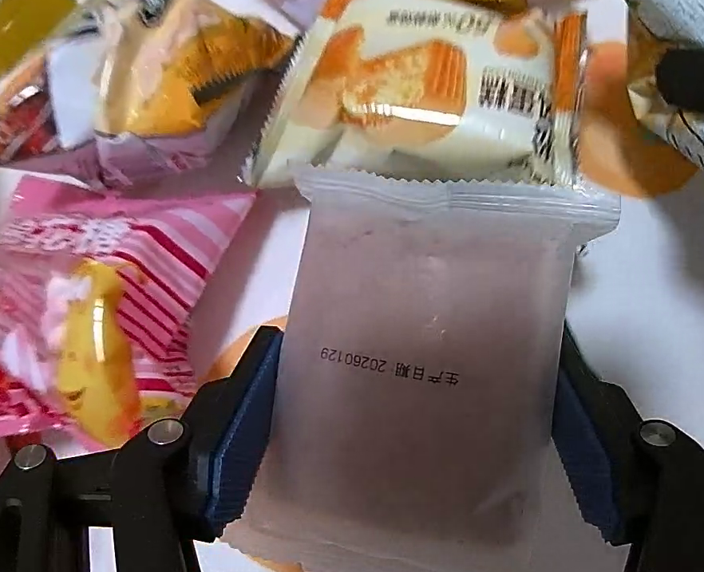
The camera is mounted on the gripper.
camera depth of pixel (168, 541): 6.1 centimetres
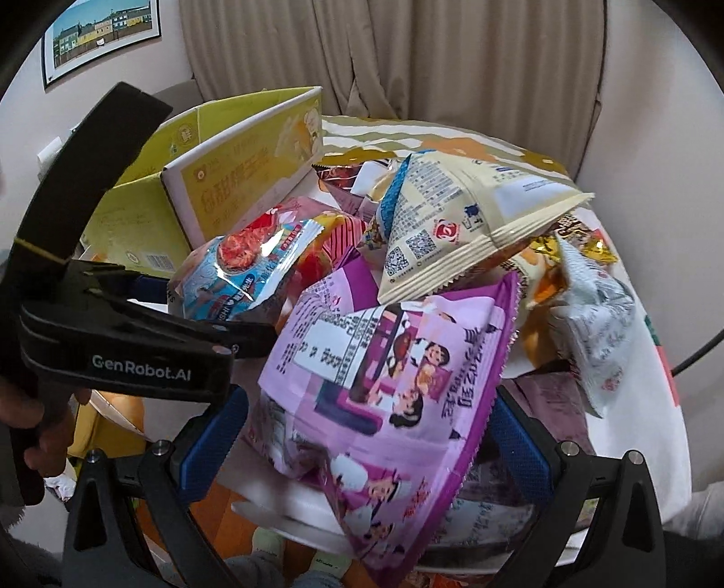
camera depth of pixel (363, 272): 12.6 centimetres
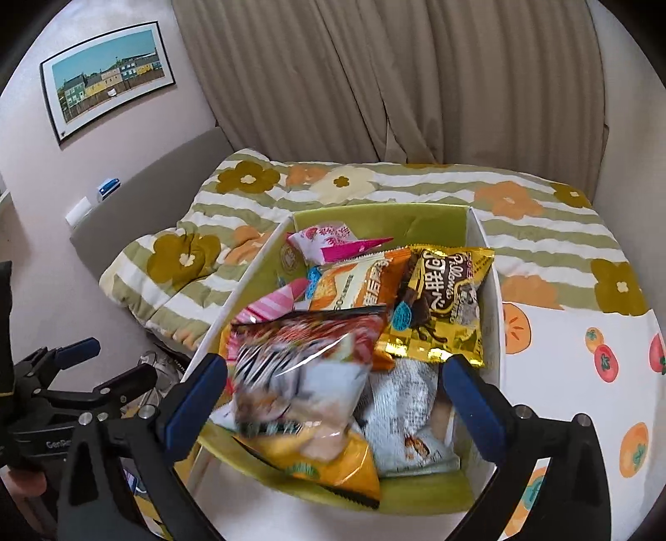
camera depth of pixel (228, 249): 81.7 centimetres
